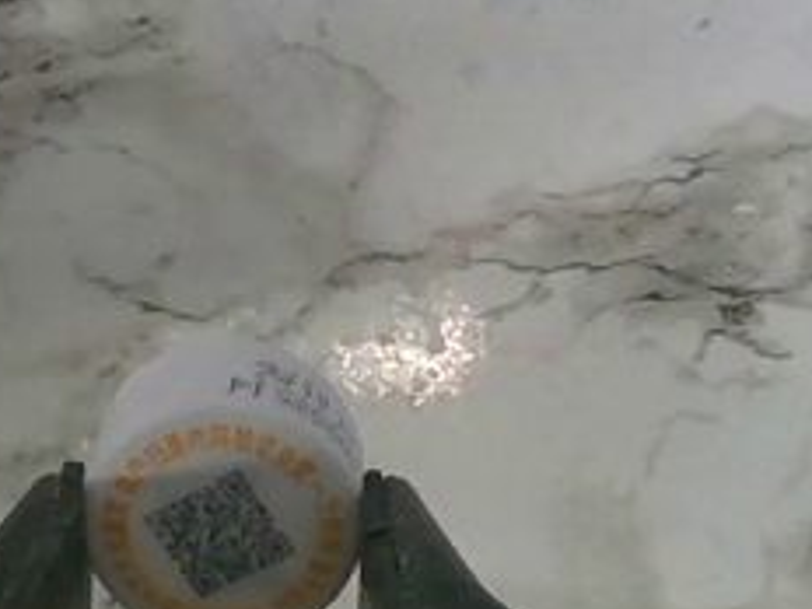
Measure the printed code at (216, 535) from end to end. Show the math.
Actual span ≈ 1.1 cm
Opposite edges: (173, 559), (268, 507)
Span in pixels = √((268 − 173)² + (559 − 507)²) = 108 px
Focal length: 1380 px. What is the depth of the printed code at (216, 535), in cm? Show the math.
Depth = focal length × actual span ÷ span in pixels = 1380 × 1.1 ÷ 108 = 14.1 cm
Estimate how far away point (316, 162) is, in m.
0.25
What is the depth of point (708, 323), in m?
0.24
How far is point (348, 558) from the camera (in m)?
0.14
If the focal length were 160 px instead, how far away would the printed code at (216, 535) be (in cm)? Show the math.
Depth = focal length × actual span ÷ span in pixels = 160 × 1.1 ÷ 108 = 1.6 cm
